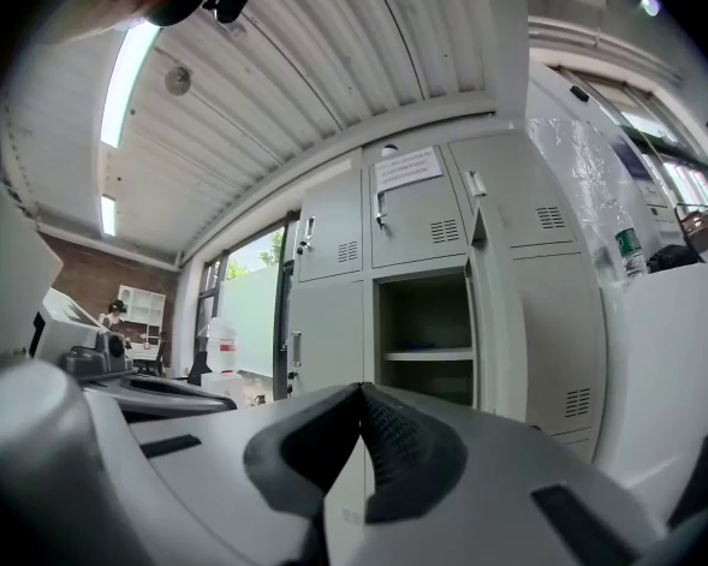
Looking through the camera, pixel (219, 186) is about 1.85 m away.
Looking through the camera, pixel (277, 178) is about 1.64 m away.
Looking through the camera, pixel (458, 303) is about 0.69 m away.
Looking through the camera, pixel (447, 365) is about 0.66 m away.
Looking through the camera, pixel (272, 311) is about 1.82 m away.
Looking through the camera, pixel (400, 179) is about 0.54 m away.
